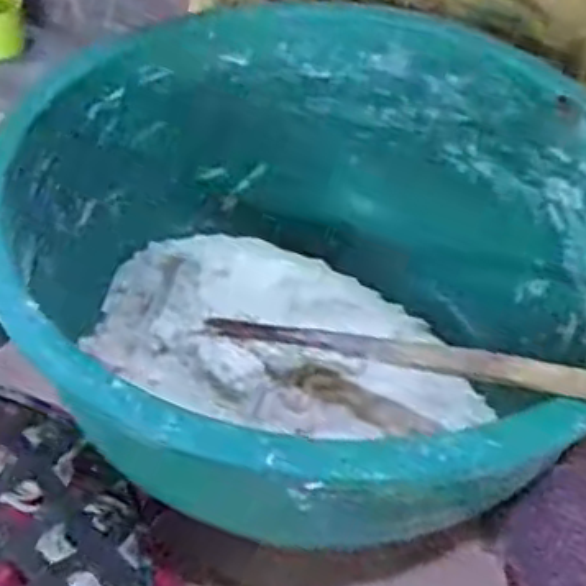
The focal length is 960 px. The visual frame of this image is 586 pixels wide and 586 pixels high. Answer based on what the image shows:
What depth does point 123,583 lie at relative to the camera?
1.943 feet

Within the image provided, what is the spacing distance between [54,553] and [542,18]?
1.805ft

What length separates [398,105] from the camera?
82.1cm

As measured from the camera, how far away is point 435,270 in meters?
0.854

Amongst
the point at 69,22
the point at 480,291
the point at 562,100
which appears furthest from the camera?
the point at 69,22

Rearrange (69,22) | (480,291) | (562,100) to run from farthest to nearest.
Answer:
(69,22) > (480,291) > (562,100)

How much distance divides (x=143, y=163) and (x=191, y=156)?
4.4 centimetres

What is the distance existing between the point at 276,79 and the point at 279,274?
6.90 inches

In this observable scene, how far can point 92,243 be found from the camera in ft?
2.557

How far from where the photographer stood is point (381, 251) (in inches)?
34.04

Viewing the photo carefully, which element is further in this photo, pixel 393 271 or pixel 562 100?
pixel 393 271

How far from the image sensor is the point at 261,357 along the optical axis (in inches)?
23.71

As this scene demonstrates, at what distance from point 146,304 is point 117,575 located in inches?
9.11

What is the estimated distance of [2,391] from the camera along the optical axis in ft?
2.280

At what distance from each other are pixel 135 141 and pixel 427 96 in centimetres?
24.2

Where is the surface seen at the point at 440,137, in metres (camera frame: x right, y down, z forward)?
(0.121, -0.129, 0.820)

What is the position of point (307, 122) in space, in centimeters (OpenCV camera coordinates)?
(1.2, -14.4, 82.9)

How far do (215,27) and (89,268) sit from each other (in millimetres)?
218

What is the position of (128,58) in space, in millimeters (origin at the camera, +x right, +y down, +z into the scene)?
(-125, -178, 735)

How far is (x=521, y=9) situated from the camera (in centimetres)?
79.7

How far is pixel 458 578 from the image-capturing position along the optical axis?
2.096 feet

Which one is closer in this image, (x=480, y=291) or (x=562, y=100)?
(x=562, y=100)

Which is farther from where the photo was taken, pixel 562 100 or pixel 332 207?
pixel 332 207
